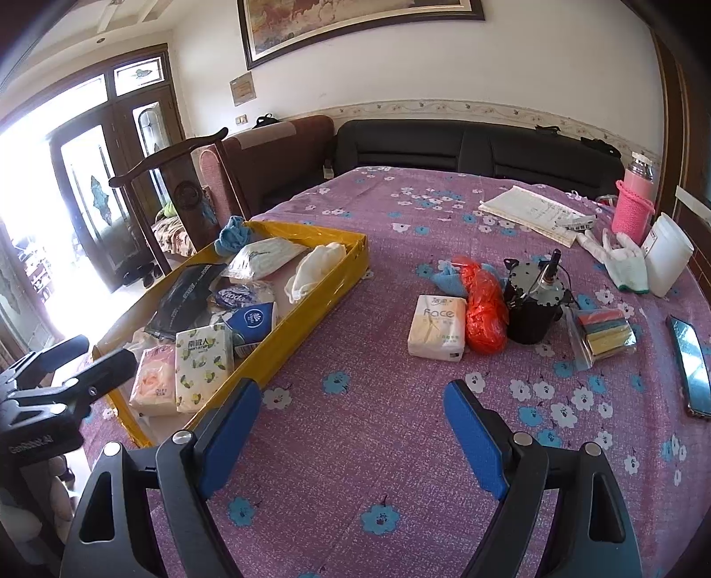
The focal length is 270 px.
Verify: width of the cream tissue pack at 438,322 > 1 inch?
Yes

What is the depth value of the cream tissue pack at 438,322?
9.0 inches

